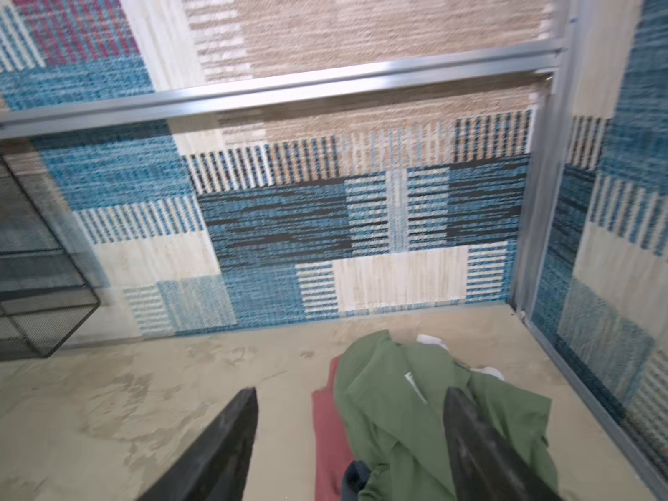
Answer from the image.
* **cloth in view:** true
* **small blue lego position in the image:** not in the image
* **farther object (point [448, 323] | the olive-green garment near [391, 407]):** point [448, 323]
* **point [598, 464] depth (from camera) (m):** 0.288
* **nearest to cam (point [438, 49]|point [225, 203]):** point [438, 49]
